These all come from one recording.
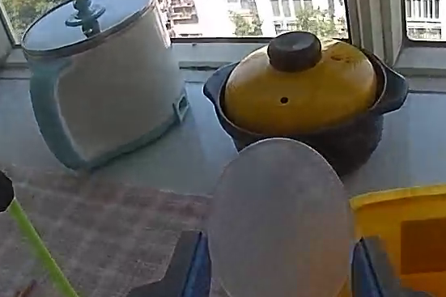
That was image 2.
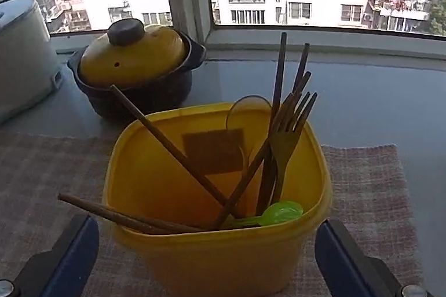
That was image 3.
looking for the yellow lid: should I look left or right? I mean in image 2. right
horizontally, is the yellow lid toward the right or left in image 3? left
